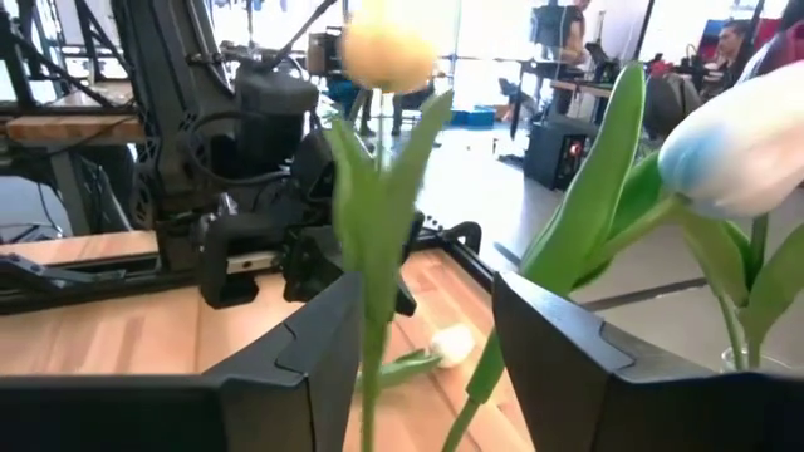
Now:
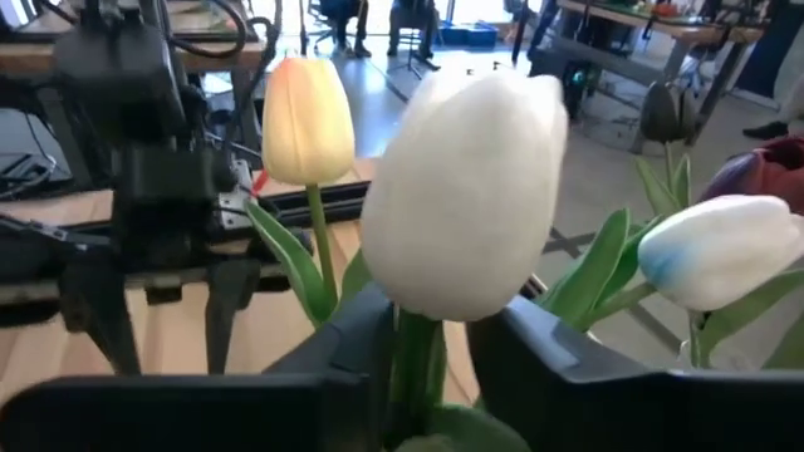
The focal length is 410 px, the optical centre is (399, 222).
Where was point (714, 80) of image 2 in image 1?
hidden
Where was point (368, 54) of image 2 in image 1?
[372, 133]
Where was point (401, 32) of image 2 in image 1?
[403, 114]
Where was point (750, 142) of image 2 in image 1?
hidden
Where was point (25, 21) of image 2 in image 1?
[53, 99]
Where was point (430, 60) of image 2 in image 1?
[432, 139]
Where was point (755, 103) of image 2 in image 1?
hidden
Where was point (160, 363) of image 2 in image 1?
hidden
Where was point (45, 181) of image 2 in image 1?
hidden
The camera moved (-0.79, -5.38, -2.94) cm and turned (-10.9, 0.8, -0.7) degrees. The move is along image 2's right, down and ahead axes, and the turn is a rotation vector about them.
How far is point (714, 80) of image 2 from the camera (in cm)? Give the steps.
In image 1: hidden, so can't triangulate
Depth by eye ≈ 286.4 cm
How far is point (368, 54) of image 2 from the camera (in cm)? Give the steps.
In image 1: (372, 133)
Lens distortion: small
With the camera's turn undone = (372, 133) rotated by (10.9, -0.8, 0.7) degrees = (366, 46)
Shift in y = 46 - 54 = -8 px, too small to triangulate
Depth by eye ≈ 438.2 cm
